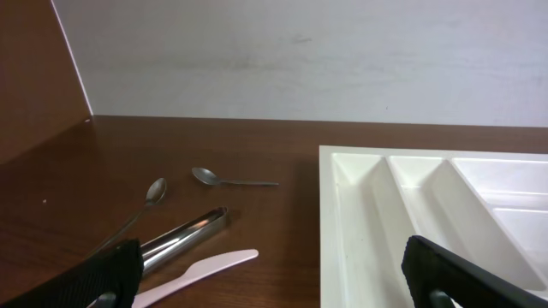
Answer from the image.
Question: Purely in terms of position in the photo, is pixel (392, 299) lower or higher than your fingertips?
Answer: Pixel (392, 299) is lower in the photo.

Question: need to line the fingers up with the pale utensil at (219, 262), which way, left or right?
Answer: The pale utensil at (219, 262) lies to the gripper's left.

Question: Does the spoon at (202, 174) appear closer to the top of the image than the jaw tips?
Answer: Yes.

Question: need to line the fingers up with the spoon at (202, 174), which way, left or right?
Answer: The spoon at (202, 174) lies to the gripper's left.

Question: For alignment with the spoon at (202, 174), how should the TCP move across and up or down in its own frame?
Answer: The alignment correction needed for the spoon at (202, 174) in the gripper frame is 11.0cm to the left and 14.0cm down.

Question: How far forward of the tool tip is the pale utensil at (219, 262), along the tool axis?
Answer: The axial distance from the jaws to the pale utensil at (219, 262) is 14.4cm.

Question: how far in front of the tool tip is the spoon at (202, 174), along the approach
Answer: Depth-wise, along the approach, the spoon at (202, 174) lies in front of the fingers by 29.4cm.

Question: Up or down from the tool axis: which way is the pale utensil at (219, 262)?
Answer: For pointing at the pale utensil at (219, 262), the required vertical shift in gripper coordinates is down.

